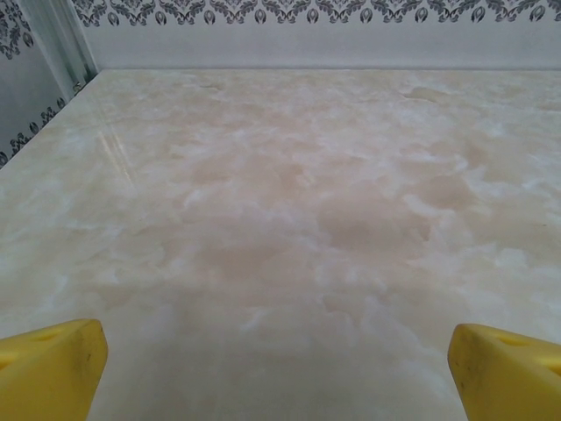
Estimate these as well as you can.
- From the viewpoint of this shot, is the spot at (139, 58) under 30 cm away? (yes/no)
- No
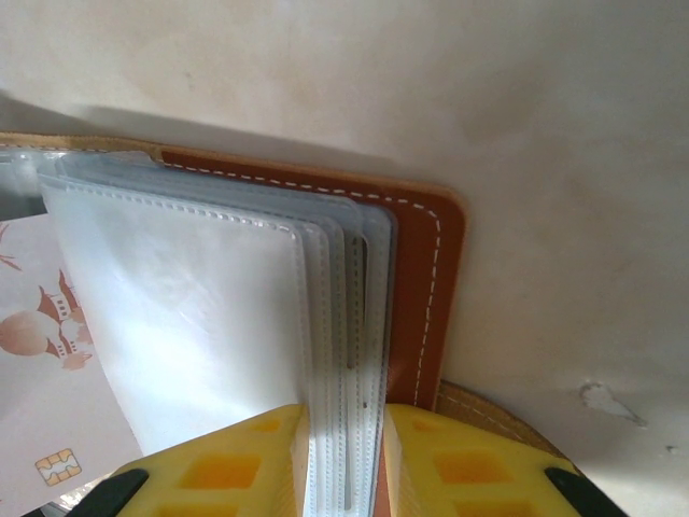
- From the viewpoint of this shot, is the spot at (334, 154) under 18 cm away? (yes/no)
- Yes
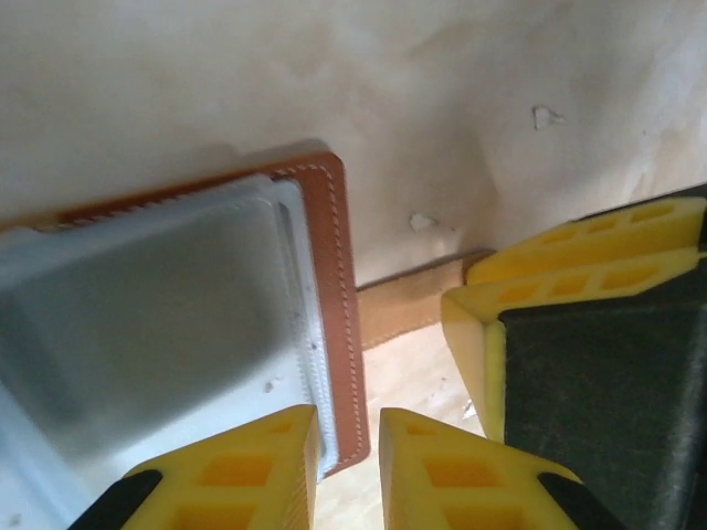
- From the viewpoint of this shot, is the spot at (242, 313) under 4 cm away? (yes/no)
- No
